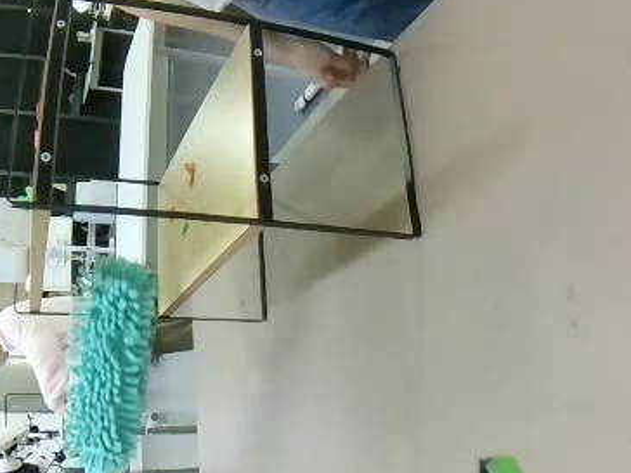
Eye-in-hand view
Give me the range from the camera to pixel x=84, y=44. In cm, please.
531.4 centimetres
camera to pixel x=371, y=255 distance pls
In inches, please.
25.9 inches
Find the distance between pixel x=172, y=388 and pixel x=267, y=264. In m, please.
2.707 metres
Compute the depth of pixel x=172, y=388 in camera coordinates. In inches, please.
133.5 inches
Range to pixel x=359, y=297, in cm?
66.9 centimetres
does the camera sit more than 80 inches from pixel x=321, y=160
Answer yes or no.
No
